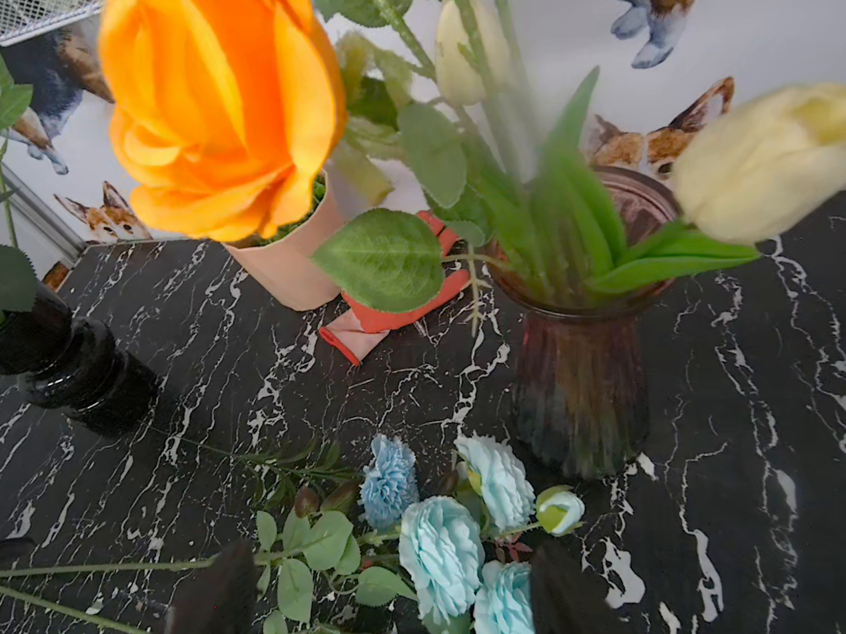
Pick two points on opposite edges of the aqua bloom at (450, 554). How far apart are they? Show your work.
Physical size ≈ 5.0 cm
Edges: (407, 570), (480, 544)
Size in the image = sqrt((480 - 407)^2 + (570 - 544)^2) = 77 px
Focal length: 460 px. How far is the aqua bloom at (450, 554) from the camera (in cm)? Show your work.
Depth = focal length * physical size / size in the image = 460 * 5.0 / 77 = 29.9 cm
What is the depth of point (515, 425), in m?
0.378
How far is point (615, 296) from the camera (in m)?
0.217
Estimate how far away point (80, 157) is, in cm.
70.7
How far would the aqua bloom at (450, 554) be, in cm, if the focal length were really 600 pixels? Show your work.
Depth = focal length * physical size / size in the image = 600 * 5.0 / 77 = 39.0 cm
